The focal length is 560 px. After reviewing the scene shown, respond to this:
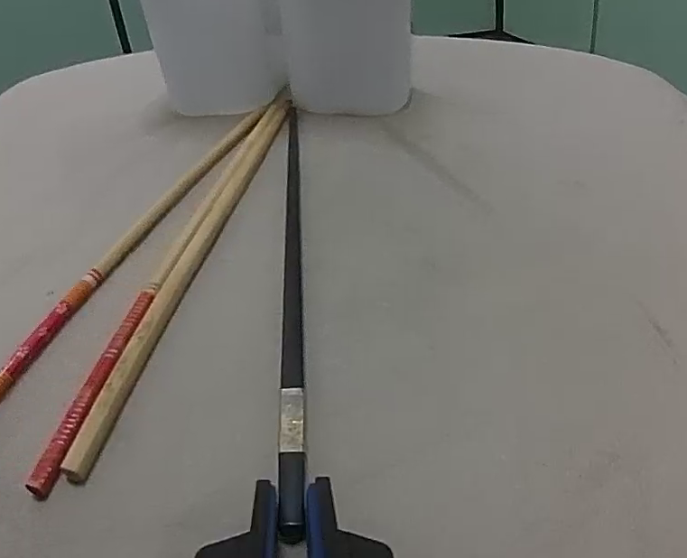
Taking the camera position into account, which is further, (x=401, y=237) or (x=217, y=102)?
(x=217, y=102)

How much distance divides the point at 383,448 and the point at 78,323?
0.11 metres

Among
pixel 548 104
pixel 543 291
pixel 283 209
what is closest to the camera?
pixel 543 291

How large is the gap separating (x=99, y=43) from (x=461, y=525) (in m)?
1.62

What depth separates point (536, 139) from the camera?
10.24 inches

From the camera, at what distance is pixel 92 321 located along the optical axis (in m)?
0.18

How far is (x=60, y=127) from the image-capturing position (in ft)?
1.08

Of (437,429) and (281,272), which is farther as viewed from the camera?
(281,272)

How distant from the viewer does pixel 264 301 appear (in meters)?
0.18

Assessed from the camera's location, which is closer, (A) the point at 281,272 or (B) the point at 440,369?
(B) the point at 440,369

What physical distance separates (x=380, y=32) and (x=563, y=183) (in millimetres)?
113

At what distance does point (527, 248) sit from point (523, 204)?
0.098 feet

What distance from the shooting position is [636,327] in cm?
16.0

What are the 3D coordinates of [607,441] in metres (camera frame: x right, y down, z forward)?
(0.070, 0.040, 0.129)

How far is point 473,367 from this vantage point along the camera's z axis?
0.497ft

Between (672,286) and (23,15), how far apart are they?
1596 mm

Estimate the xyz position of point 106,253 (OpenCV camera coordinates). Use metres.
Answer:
(-0.093, -0.012, 0.207)

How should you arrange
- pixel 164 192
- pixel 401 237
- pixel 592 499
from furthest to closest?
pixel 164 192
pixel 401 237
pixel 592 499

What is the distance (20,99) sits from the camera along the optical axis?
40.6 centimetres

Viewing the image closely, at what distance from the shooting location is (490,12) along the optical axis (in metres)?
1.92

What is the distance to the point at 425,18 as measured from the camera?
5.971 feet

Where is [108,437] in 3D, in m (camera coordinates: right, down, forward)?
(-0.065, 0.043, 0.139)

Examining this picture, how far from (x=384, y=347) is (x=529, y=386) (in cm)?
4.3
